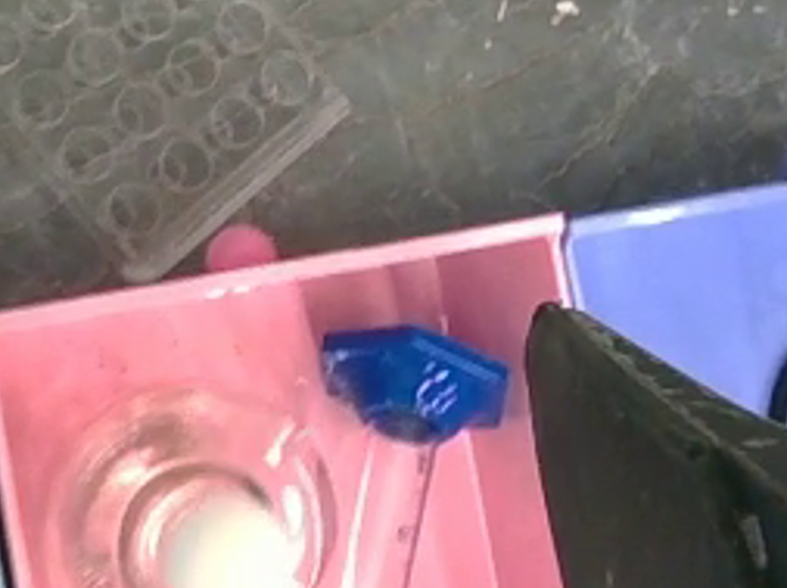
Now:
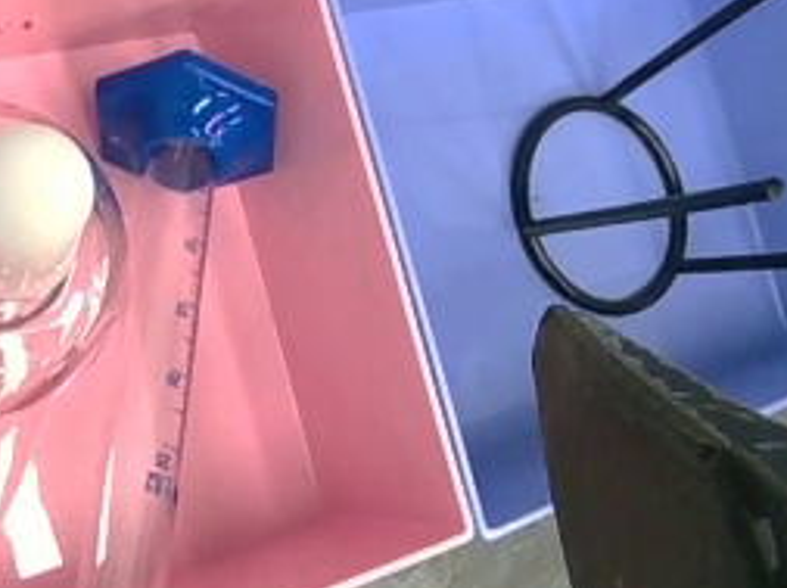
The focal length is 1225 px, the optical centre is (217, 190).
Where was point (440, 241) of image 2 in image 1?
hidden
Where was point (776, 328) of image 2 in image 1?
out of view
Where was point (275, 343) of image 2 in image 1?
[491, 581]
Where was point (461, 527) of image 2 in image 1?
out of view
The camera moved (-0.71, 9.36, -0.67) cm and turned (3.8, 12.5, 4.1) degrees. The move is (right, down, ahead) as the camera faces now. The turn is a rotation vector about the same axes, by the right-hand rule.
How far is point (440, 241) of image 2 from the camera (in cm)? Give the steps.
Same point in image 1: hidden, so can't triangulate
Depth: about 41.5 cm
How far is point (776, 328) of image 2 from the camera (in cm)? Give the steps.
Same point in image 1: out of view, so can't triangulate
Depth: about 48.0 cm
